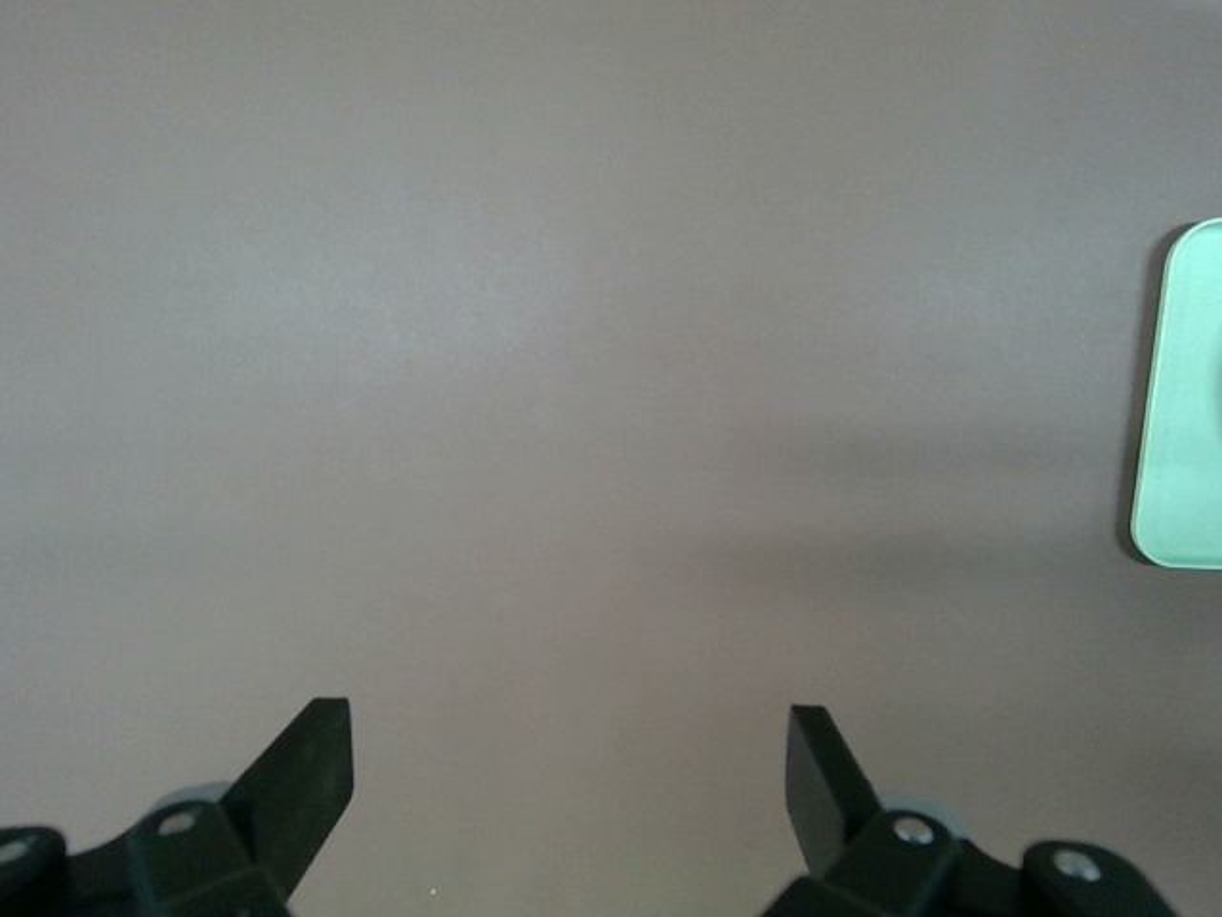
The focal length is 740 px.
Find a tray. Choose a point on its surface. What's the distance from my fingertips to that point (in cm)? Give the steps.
Where the fingertips would meet: pixel (570, 746), depth ≈ 16.4 cm
Tray: pixel (1184, 402), depth ≈ 56.6 cm
Ahead = object depth − fingertip depth = 56.6 − 16.4 = 40.2 cm
Right of the fingertips ≈ 44.8 cm
Down from the fingertips ≈ -11.2 cm
Distance = √(ahead² + right² + down²) = √(40.2² + 44.8² + (-11.2)²) = 61.2 cm
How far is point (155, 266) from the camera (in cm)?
58.1
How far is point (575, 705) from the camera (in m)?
0.618
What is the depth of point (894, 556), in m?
0.592
